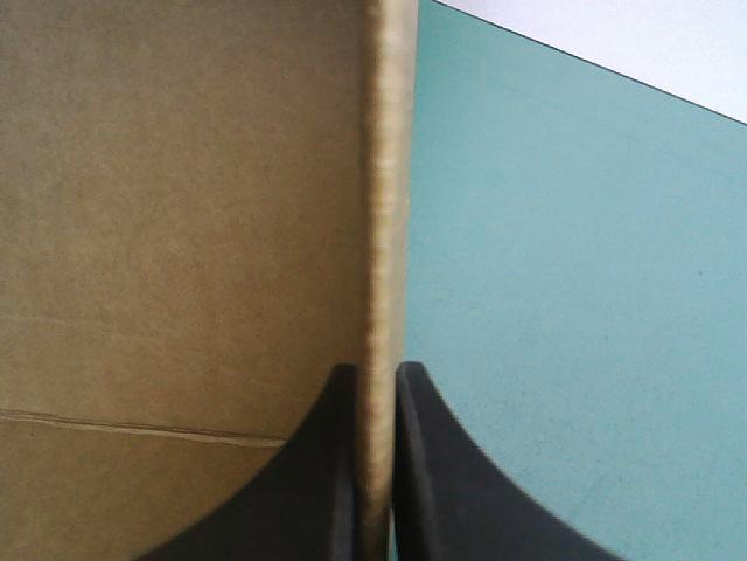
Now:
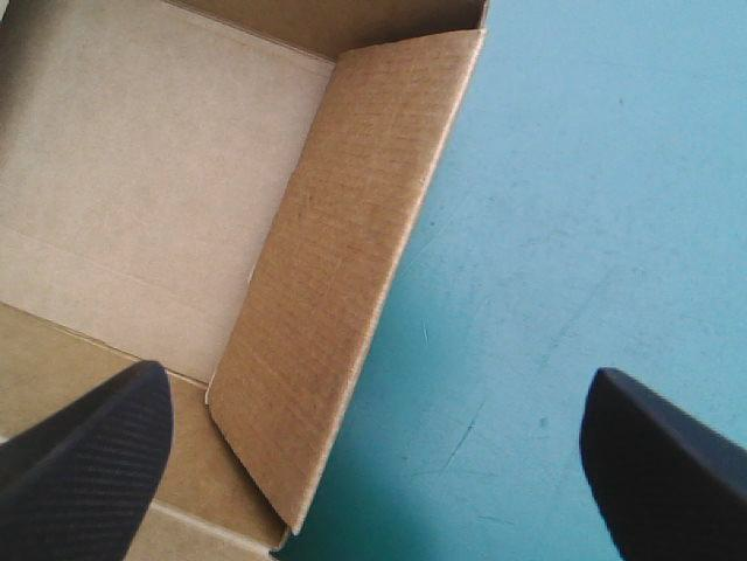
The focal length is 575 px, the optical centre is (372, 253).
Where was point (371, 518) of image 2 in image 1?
out of view
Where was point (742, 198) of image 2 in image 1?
[708, 427]
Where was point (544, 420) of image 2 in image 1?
out of view
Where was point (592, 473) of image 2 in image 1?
on the gripper
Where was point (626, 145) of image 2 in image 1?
[615, 374]
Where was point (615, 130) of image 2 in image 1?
[607, 361]
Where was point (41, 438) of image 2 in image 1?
on the gripper
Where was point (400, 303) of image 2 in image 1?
hidden
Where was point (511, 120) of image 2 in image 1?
[527, 344]
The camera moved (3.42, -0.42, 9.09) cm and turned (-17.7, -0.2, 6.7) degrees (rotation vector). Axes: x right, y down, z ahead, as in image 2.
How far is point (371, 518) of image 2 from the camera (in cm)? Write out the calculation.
Same point in image 1: out of view, so can't triangulate
Depth by eye ~ 29.2 cm
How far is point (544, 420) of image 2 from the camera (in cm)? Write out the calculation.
Same point in image 1: out of view, so can't triangulate
Depth by eye ~ 29.3 cm
